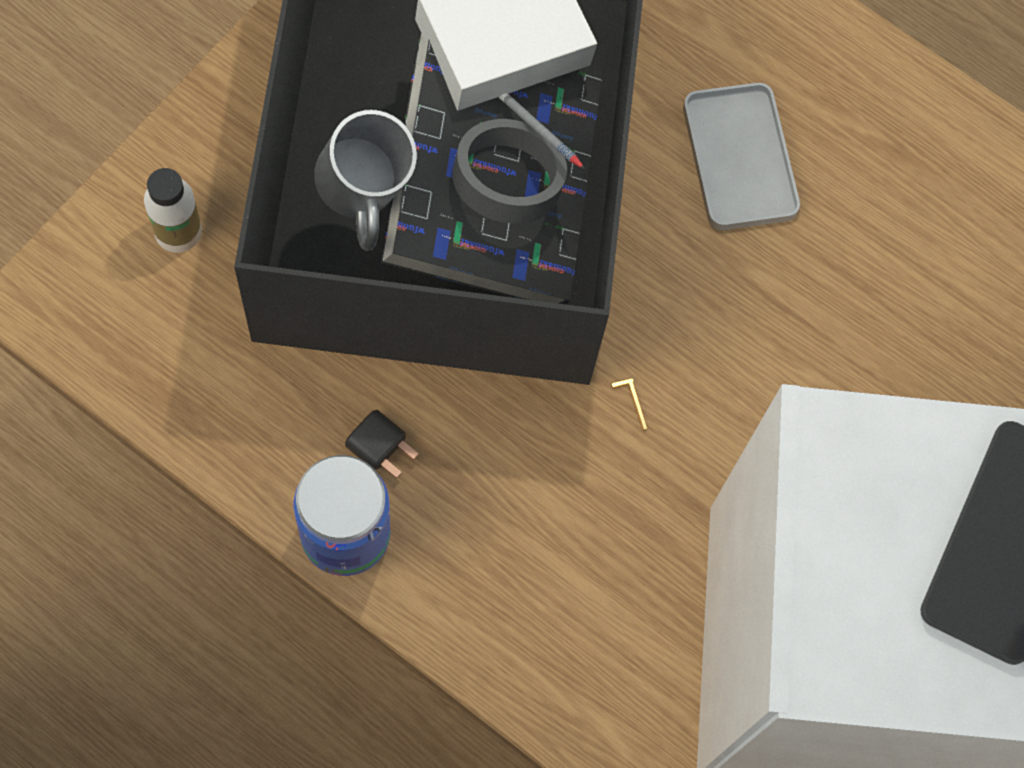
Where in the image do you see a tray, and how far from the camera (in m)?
(740, 156), 1.711 m

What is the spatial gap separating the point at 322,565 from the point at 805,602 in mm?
463

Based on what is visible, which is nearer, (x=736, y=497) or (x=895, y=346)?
(x=736, y=497)

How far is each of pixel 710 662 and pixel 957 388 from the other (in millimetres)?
353

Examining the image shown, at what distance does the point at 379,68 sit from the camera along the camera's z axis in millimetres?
1721

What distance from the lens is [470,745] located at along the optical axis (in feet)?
7.070

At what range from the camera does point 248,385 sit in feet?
5.304

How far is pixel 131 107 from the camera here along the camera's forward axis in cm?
240.0

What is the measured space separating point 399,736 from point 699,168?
819 mm

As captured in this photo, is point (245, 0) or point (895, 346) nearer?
point (895, 346)

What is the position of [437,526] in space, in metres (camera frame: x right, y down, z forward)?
(-0.064, 0.122, 1.584)

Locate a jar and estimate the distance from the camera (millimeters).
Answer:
[342,515], 1463 millimeters

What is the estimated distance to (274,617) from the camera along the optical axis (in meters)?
2.192

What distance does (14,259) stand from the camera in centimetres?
164.4

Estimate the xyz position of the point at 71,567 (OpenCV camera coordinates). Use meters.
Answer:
(-0.523, 0.218, 2.199)

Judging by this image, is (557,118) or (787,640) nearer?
(787,640)

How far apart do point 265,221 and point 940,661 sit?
0.690 metres

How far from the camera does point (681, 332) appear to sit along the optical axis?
1.654m

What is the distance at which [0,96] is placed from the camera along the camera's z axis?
2.396 m
